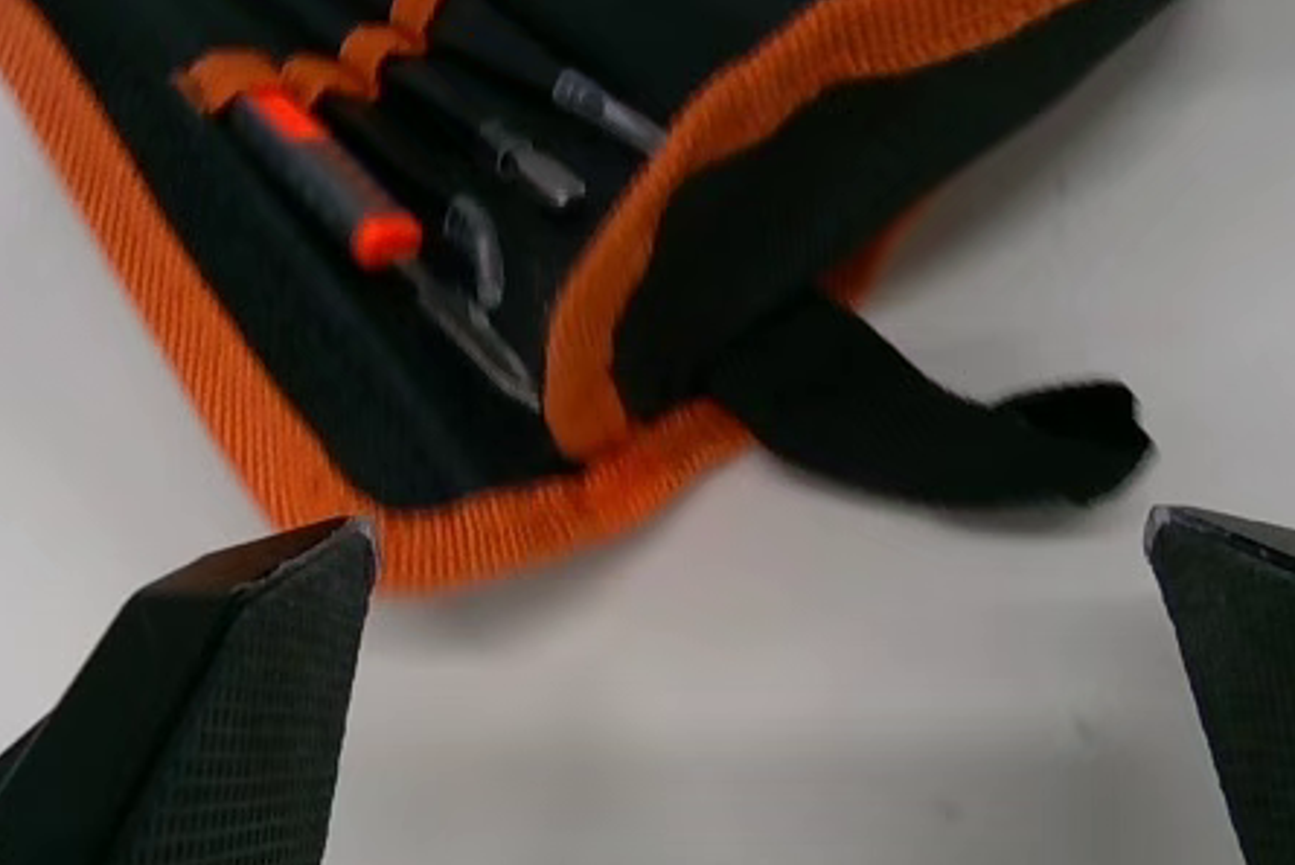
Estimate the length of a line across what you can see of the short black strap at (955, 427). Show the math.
Actual size ≈ 4.9 cm
Edges: (725, 361), (1128, 477)
Size in the image = √((1128 − 725)² + (477 − 361)²) = 419 px
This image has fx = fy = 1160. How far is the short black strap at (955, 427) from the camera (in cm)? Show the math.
Distance = focal length × actual size ÷ size in the image = 1160 × 4.9 ÷ 419 = 13.6 cm
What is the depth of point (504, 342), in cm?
15.2
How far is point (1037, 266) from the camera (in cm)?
14.6
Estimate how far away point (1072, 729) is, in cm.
11.7
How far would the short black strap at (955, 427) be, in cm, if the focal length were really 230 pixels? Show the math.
Distance = focal length × actual size ÷ size in the image = 230 × 4.9 ÷ 419 = 2.7 cm
